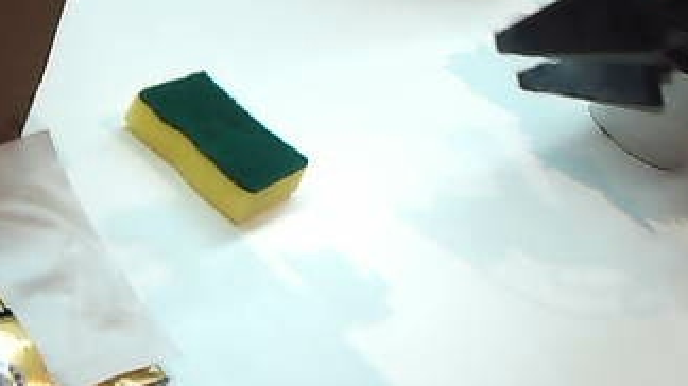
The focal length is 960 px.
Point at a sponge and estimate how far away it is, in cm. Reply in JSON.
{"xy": [234, 162], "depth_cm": 60.2}
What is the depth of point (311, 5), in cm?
89.0
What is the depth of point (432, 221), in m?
0.715
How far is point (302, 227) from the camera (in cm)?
63.4
